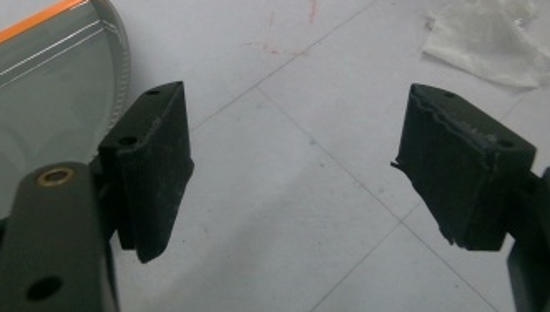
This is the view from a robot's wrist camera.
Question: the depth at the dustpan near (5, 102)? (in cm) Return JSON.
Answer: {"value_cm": 18.1}

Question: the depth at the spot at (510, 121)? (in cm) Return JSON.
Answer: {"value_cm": 16.3}

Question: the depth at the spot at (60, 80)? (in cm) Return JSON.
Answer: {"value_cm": 18.6}

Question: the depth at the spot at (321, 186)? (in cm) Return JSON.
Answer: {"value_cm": 15.5}

